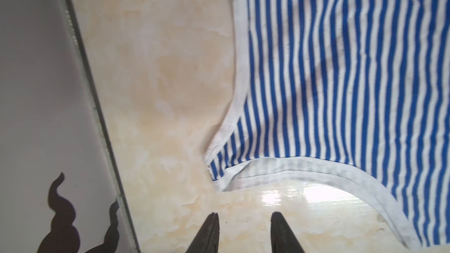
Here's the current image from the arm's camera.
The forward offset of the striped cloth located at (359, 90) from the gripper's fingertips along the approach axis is 8.6 centimeters.
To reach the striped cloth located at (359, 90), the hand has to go right.
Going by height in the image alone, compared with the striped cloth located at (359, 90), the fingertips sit lower.
